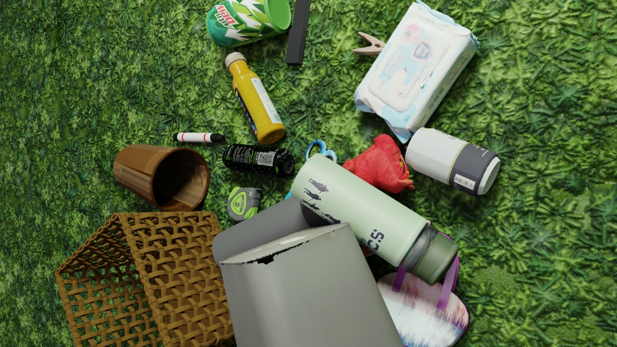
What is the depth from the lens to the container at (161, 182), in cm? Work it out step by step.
Opposite edges: (113, 171), (210, 180)
Physical span across the line of sight: about 19.7 cm
Apparent span = sqrt((210 - 113)^2 + (180 - 171)^2) = 97 px
Focal length: about 440 px
Distance = focal length * physical span / apparent span = 440 * 19.7 / 97 = 89.4 cm
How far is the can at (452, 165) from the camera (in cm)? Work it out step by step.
Opposite edges: (409, 142), (494, 178)
Physical span across the line of sight: about 13.0 cm
Apparent span = sqrt((494 - 409)^2 + (178 - 142)^2) = 92 px
Distance = focal length * physical span / apparent span = 440 * 13.0 / 92 = 62.2 cm
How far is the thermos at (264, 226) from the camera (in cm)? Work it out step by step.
Opposite edges: (213, 258), (323, 218)
Physical span across the line of sight: about 19.8 cm
Apparent span = sqrt((323 - 213)^2 + (258 - 218)^2) = 117 px
Distance = focal length * physical span / apparent span = 440 * 19.8 / 117 = 74.5 cm
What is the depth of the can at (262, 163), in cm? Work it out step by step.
Opposite edges: (222, 156), (294, 164)
Physical span across the line of sight: about 13.2 cm
Apparent span = sqrt((294 - 222)^2 + (164 - 156)^2) = 72 px
Distance = focal length * physical span / apparent span = 440 * 13.2 / 72 = 80.7 cm
